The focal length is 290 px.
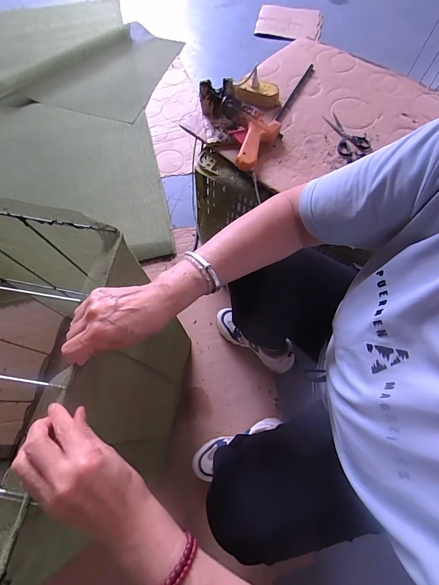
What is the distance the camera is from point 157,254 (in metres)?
0.976

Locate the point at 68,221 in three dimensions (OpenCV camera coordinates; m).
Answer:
(-0.199, -0.094, 0.386)

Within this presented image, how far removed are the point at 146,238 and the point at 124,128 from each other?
549 millimetres

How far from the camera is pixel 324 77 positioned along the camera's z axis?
839 mm

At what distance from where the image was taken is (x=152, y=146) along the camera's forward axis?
117.4 centimetres

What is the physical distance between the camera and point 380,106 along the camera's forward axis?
2.589 feet

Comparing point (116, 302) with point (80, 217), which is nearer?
point (116, 302)

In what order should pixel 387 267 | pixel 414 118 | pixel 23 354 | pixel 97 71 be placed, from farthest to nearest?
1. pixel 97 71
2. pixel 23 354
3. pixel 414 118
4. pixel 387 267

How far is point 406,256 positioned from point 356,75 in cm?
84.5

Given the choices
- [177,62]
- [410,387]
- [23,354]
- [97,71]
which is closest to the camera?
[410,387]

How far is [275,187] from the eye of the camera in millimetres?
695

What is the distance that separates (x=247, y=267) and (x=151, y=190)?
830 millimetres

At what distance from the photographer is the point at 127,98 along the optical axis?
1.247m

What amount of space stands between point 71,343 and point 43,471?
0.370 feet

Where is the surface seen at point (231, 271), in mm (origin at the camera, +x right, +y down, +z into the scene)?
(14, -26, 369)

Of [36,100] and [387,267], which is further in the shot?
[36,100]

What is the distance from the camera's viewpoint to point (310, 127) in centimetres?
76.1

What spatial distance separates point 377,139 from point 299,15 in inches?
49.47

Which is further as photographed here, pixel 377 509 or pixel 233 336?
pixel 233 336

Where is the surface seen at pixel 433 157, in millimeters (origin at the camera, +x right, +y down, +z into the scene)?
(171, -108, 235)

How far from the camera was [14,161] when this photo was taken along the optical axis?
3.670 ft

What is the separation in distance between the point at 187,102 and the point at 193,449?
4.377 feet

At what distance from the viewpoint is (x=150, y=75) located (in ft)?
4.257
